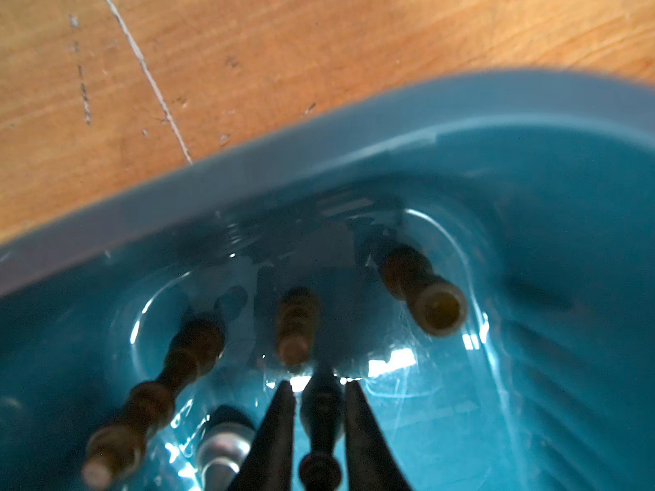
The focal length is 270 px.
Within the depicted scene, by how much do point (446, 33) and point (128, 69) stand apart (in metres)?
0.102

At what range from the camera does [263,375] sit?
105 mm

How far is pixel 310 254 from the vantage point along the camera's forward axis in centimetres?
9.4

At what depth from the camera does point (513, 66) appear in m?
0.088

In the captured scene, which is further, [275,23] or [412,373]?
[412,373]

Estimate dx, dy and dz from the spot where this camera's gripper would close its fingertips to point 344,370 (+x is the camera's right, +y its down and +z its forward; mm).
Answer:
(11, -5, 7)

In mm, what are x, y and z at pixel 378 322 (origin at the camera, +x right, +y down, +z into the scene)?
(18, 25, 100)

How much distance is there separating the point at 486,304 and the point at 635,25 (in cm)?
9.2

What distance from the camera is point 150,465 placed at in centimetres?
10.2

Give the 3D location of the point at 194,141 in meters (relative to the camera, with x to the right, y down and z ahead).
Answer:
(-0.045, -0.033, 0.090)

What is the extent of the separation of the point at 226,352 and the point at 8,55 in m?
0.118

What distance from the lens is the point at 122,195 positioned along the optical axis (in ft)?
0.300

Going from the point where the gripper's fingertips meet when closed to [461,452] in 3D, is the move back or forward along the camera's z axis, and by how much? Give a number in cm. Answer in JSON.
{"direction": "forward", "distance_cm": 1.7}

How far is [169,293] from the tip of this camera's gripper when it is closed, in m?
0.061

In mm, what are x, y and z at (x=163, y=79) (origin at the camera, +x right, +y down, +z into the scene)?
(-54, -51, 86)

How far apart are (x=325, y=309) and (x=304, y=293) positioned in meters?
0.010

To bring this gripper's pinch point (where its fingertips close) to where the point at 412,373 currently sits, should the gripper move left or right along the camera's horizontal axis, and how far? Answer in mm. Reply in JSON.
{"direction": "right", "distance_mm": 36}

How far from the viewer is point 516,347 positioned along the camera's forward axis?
0.099 meters

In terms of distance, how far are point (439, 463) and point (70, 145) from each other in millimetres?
177

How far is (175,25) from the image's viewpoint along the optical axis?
8.3cm

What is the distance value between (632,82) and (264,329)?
0.142 meters

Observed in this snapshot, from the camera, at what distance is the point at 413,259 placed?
0.086m

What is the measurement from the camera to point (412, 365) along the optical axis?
105mm
